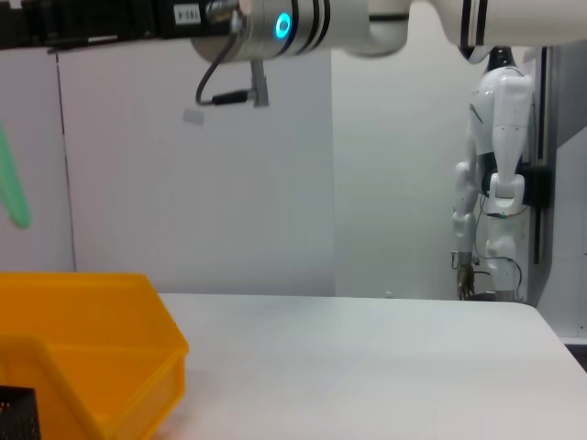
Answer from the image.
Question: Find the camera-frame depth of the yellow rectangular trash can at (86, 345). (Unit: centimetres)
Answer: 45.2 cm

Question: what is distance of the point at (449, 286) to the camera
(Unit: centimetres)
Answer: 234.1 cm

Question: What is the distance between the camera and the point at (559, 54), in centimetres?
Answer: 173.5 cm

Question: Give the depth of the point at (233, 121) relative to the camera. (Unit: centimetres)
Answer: 80.0 cm

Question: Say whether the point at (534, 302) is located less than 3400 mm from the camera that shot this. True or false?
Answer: true

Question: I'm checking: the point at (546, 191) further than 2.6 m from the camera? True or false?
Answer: false

